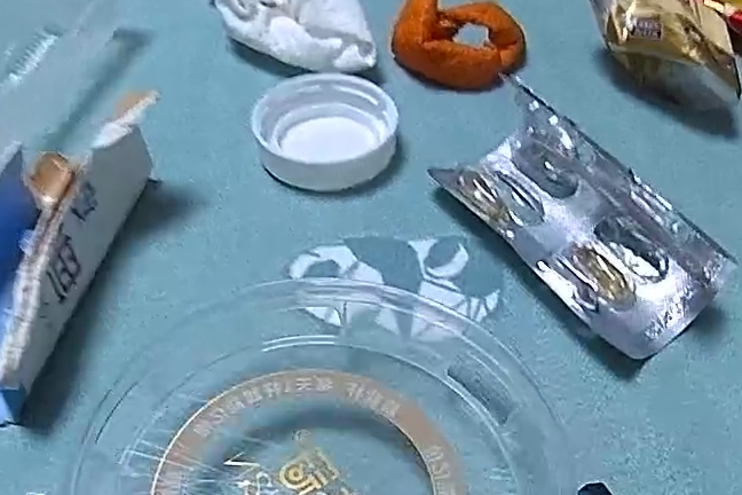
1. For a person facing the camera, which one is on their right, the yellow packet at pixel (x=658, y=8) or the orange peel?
The orange peel
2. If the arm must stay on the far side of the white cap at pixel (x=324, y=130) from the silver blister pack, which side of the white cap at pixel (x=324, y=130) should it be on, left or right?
Left
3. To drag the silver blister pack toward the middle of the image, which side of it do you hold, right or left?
Left
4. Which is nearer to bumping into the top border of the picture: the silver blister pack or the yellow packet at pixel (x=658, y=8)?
The yellow packet
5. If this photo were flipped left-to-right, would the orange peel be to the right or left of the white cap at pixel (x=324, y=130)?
Left
